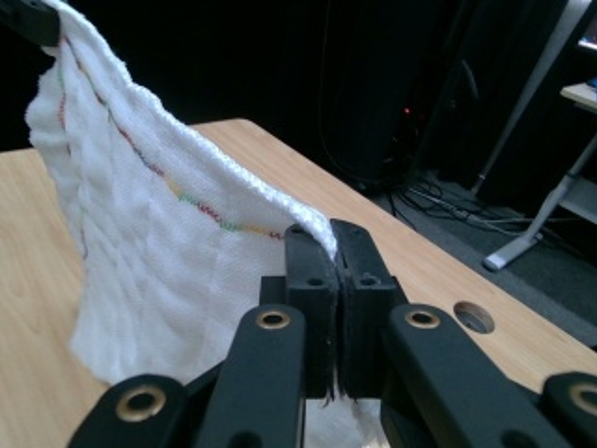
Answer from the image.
**Would you say the spot at [458, 161] or the spot at [450, 49] is farther from the camera?**
The spot at [458, 161]

**Which of the two, the spot at [68, 348] or the spot at [15, 28], is further from the camera?**
The spot at [68, 348]

**What is the depth separation between the spot at [319, 116] and the spot at [448, 196], the farther of the two?**
1.4 feet

**Compute the depth of the spot at [40, 40] in camera coordinates.**
0.7 feet

**how far is it the spot at [68, 348] to the spot at [458, 161]**
7.5 feet

**Please compute the straight-line distance between the spot at [40, 40] and the spot at [319, 116].**
5.2 feet

